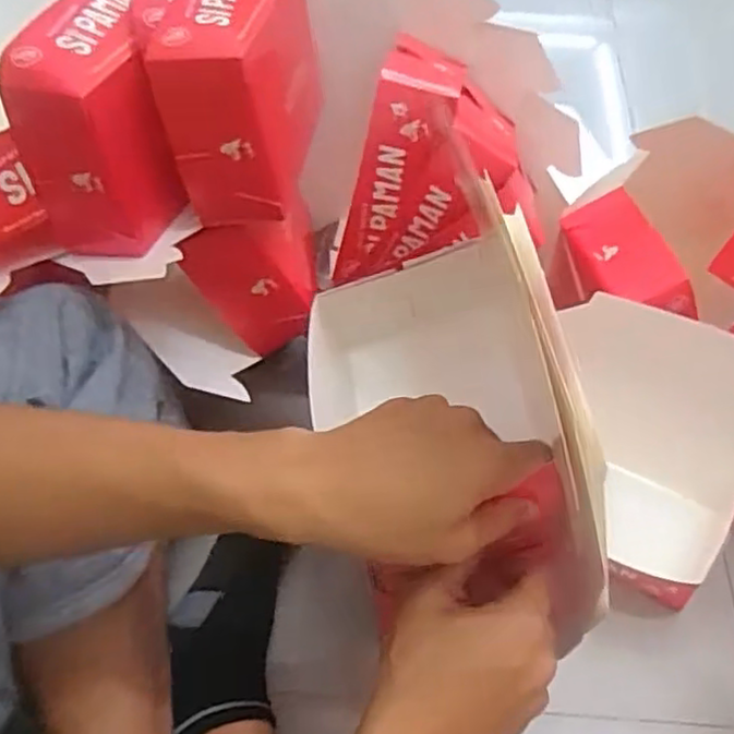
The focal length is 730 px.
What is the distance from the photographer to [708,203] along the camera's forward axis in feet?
2.016

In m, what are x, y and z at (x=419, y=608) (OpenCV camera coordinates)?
(0.026, 0.120, 0.358)

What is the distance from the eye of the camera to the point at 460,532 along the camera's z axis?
34.4 cm

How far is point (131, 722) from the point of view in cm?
44.7

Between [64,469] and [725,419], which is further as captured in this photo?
[725,419]

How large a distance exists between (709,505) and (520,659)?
32.7cm

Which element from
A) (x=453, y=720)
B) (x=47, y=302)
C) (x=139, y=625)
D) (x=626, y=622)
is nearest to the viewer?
(x=453, y=720)

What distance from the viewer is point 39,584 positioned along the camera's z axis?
0.456 m

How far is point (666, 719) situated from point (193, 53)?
553 millimetres

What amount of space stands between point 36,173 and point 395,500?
1.021 feet

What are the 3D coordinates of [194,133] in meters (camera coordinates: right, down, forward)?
(-0.104, -0.142, 0.462)

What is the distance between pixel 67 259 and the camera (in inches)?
20.02

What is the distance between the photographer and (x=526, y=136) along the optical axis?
0.641 metres

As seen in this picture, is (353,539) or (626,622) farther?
(626,622)

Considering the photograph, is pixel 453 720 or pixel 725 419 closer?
pixel 453 720

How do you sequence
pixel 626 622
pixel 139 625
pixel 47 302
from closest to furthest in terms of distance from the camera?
pixel 139 625 < pixel 47 302 < pixel 626 622

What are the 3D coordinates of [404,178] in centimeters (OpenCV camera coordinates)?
(2.9, -14.2, 56.3)

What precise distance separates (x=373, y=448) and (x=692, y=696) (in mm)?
362

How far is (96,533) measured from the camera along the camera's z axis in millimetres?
343

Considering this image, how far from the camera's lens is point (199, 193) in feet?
1.615

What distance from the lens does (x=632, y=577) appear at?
552 millimetres

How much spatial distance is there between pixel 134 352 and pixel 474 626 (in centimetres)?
31.2

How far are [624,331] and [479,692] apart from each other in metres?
0.330
